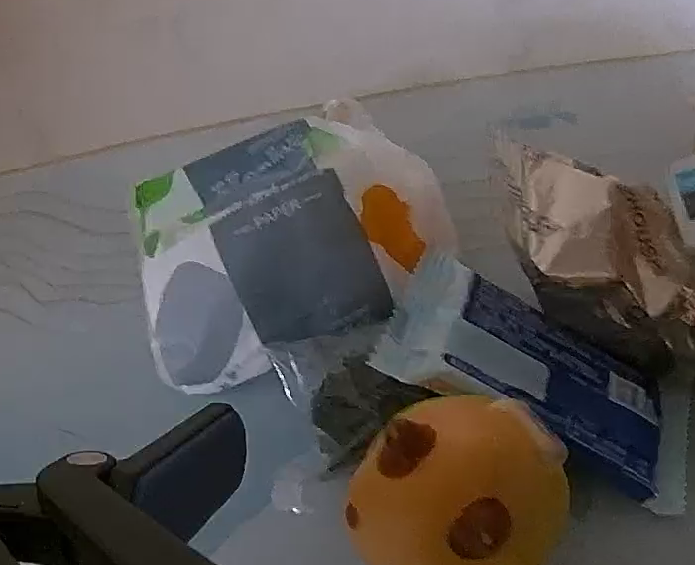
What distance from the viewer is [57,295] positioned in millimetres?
288

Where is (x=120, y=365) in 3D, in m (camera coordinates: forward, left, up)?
(0.261, 0.084, -0.030)

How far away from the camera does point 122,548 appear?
7.8 centimetres

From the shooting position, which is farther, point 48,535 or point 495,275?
point 495,275

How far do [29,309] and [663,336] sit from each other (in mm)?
240

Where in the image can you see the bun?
(456, 495)

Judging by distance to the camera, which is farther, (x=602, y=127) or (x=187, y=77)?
(x=187, y=77)

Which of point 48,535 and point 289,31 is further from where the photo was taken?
point 289,31

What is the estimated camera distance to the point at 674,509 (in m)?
0.198

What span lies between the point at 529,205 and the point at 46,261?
0.207 metres

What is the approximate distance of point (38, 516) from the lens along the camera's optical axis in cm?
9.1

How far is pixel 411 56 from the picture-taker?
1.253ft

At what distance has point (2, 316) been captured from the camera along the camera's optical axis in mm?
284

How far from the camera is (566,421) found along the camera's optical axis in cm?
20.3

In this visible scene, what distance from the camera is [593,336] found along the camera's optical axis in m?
0.220

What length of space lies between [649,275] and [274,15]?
0.997 ft

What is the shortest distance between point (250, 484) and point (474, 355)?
0.080m

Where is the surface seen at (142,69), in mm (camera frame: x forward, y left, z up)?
(402, 121, 118)
